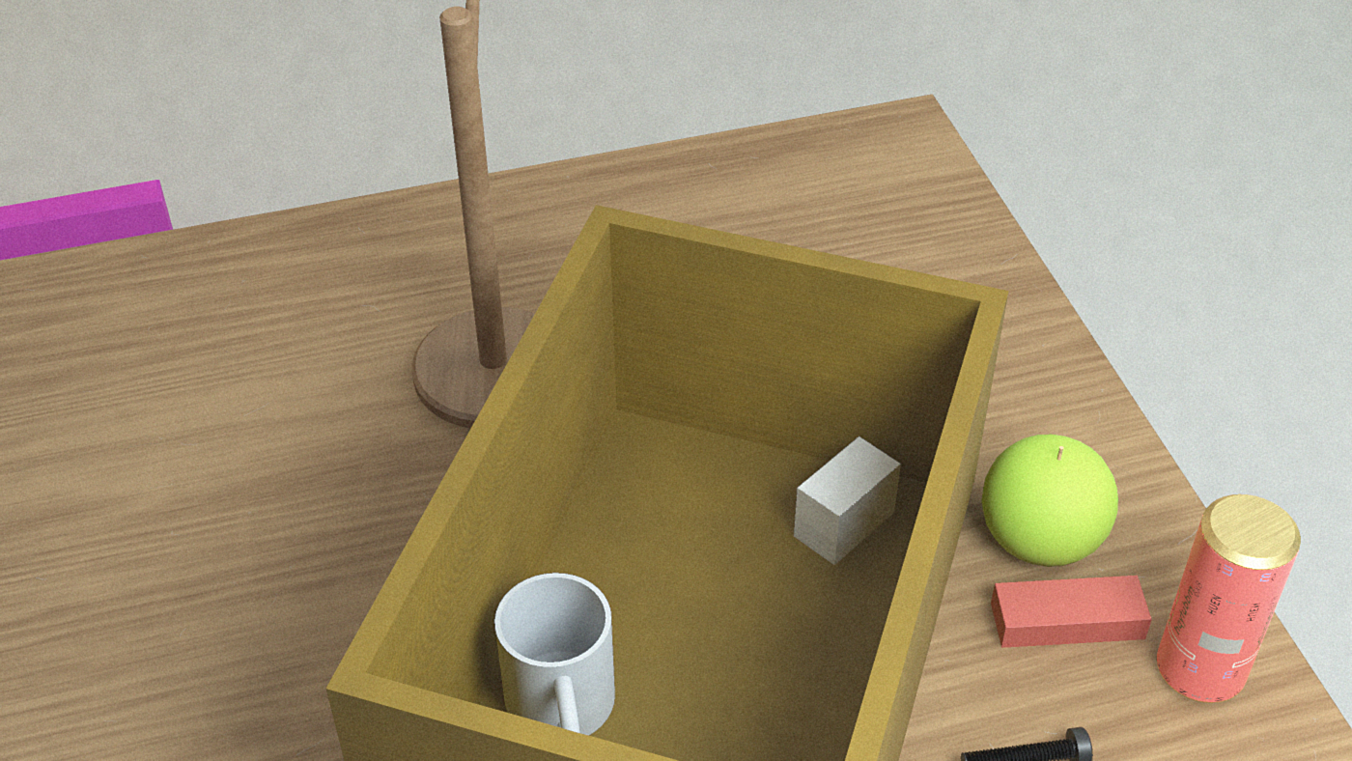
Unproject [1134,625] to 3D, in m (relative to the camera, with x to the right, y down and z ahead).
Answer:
(0.276, 0.148, 1.044)

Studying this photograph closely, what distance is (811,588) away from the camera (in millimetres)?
1080

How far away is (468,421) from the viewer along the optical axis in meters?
1.17

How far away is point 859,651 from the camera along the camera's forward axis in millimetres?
1046

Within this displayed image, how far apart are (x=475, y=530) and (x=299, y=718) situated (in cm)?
17.4

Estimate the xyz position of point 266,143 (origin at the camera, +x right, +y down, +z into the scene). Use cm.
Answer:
(-63.3, -36.6, 267.4)

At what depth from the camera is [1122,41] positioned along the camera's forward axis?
112.71 inches

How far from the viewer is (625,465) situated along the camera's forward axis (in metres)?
1.15

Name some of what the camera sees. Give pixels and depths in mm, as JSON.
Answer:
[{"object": "mug", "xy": [555, 634], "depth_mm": 1030}]

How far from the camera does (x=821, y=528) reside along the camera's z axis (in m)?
1.08

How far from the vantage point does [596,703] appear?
0.99m

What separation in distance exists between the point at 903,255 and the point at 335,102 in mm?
1645

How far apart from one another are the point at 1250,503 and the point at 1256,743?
0.497ft

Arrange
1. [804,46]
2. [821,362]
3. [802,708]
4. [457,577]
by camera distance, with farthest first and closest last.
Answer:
[804,46] > [821,362] > [802,708] > [457,577]

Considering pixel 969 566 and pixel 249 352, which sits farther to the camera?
pixel 249 352

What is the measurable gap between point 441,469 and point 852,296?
0.30 m

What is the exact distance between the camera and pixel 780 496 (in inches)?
44.60

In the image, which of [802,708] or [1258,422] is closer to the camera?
[802,708]
